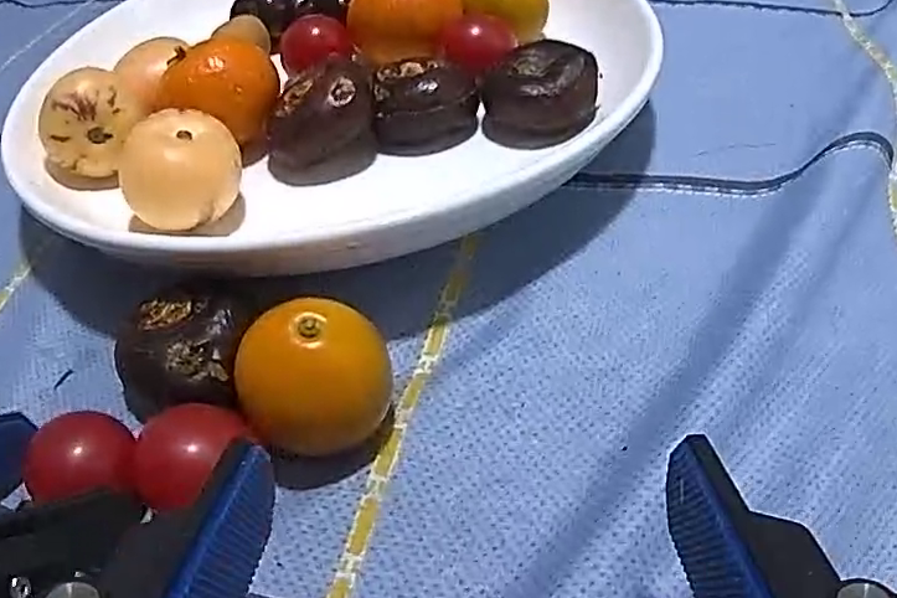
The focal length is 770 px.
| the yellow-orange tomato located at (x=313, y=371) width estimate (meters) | 0.036 |
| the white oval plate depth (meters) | 0.190 |
